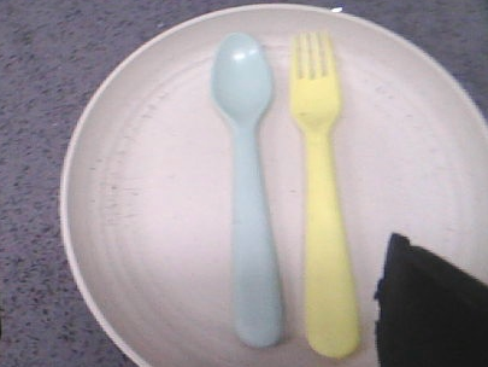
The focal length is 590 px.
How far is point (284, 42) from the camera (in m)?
0.32
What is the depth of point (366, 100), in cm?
30.7
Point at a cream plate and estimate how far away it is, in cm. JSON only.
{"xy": [421, 173], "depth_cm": 28.6}
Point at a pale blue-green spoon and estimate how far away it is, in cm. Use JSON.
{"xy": [242, 80], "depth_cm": 31.1}
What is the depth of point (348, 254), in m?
0.27
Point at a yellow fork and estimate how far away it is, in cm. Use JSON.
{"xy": [315, 88], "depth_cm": 30.7}
